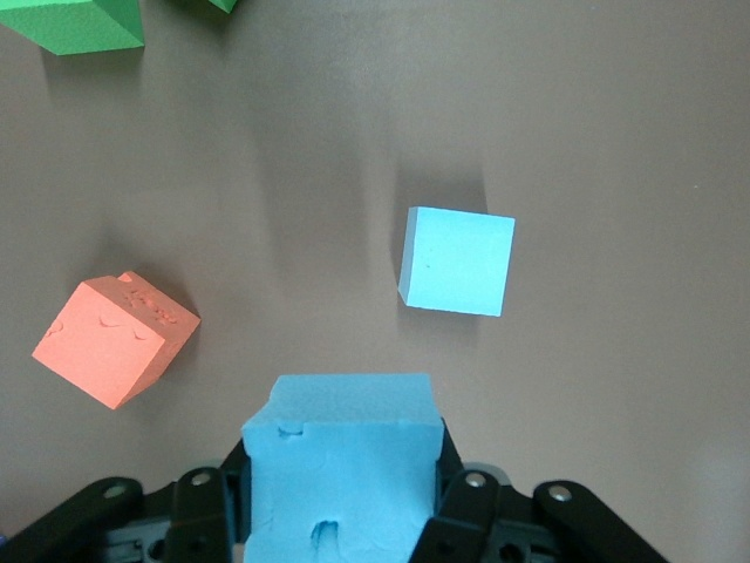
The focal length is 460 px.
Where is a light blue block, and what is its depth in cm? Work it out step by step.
Location: (457, 251)
Edge pixels: (449, 310), (462, 211)
Span in pixels = sqrt((462 - 449)**2 + (310 - 211)**2) = 100 px
Physical span ~ 6.1 cm
Distance = focal length * physical span / span in pixels = 460 * 6.1 / 100 = 28.1 cm
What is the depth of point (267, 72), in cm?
31.4
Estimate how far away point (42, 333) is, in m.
0.336
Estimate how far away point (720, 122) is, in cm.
32.8
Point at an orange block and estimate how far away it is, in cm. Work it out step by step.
Location: (118, 331)
Edge pixels: (80, 388), (152, 285)
Span in pixels = sqrt((152 - 80)**2 + (388 - 285)**2) = 126 px
Physical span ~ 8.1 cm
Distance = focal length * physical span / span in pixels = 460 * 8.1 / 126 = 29.6 cm
